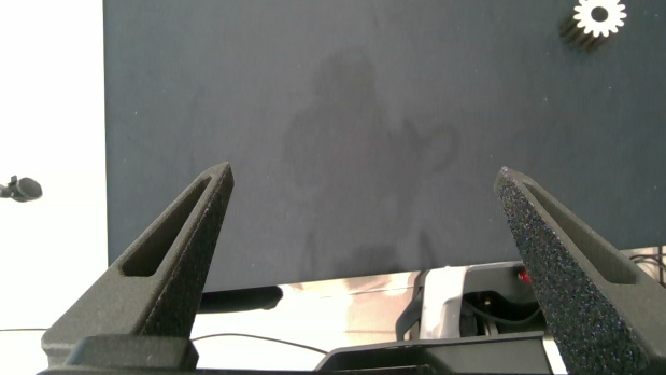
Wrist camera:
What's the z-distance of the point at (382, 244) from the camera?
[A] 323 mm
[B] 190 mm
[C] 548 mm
[A] 323 mm
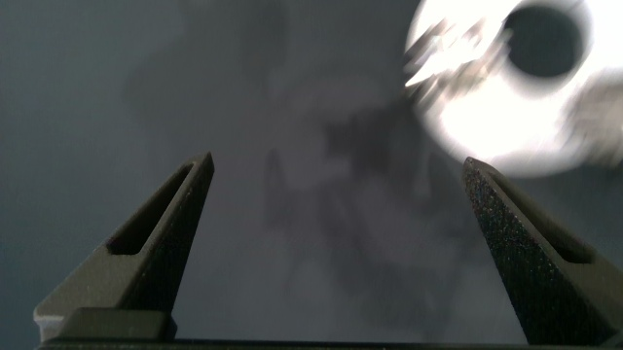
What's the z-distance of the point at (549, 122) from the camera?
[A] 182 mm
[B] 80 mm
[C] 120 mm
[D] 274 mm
[A] 182 mm
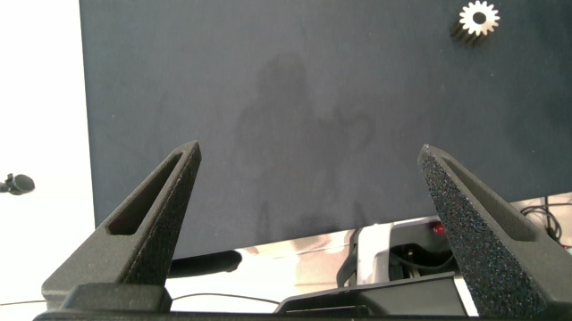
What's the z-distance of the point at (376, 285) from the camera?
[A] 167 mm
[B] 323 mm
[B] 323 mm
